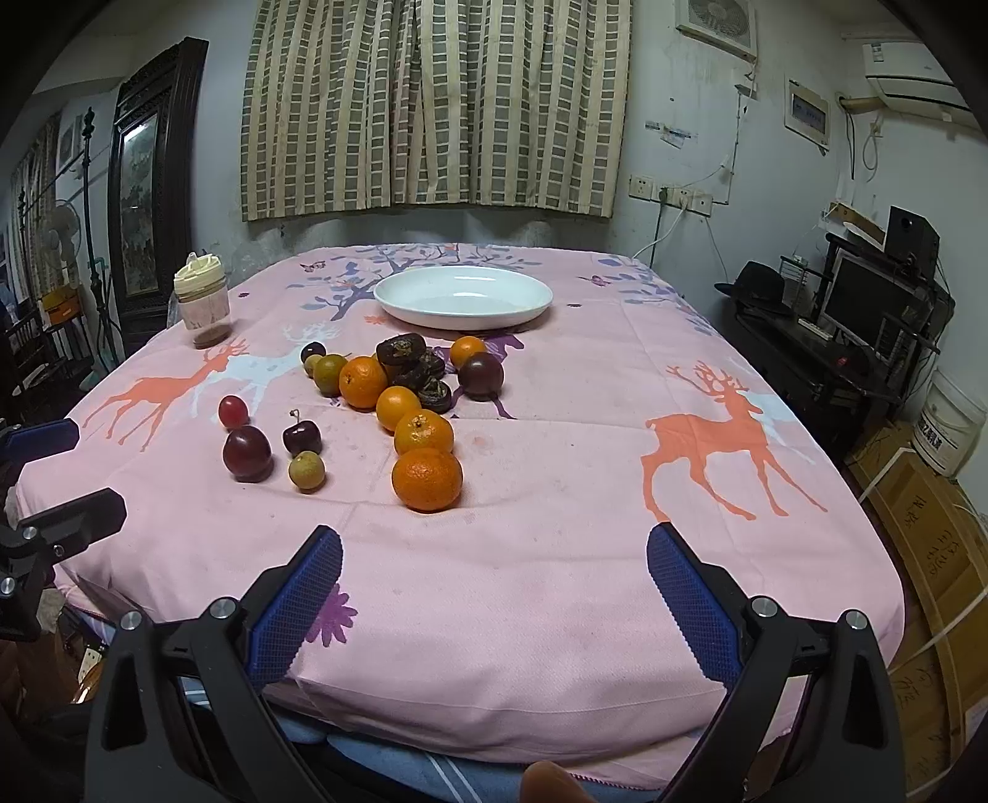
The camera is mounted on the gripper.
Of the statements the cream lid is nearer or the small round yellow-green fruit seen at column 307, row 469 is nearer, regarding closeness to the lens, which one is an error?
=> the cream lid is nearer
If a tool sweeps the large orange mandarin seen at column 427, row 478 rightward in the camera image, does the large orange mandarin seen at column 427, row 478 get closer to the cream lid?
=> no
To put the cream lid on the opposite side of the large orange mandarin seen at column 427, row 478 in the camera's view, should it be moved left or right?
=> right
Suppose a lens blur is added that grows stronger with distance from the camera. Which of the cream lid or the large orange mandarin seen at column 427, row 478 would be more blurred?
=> the cream lid
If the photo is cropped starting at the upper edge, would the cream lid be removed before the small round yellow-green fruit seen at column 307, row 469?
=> yes
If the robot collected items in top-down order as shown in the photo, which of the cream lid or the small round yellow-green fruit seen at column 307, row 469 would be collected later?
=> the small round yellow-green fruit
